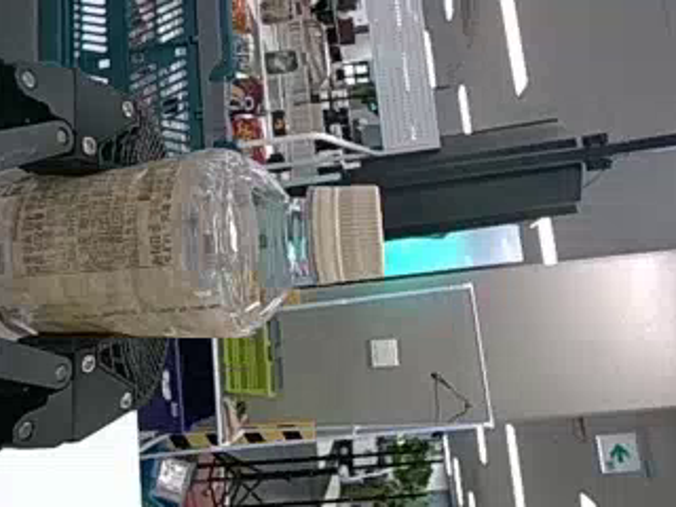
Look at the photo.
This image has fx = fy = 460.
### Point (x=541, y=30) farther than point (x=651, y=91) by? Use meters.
1.27

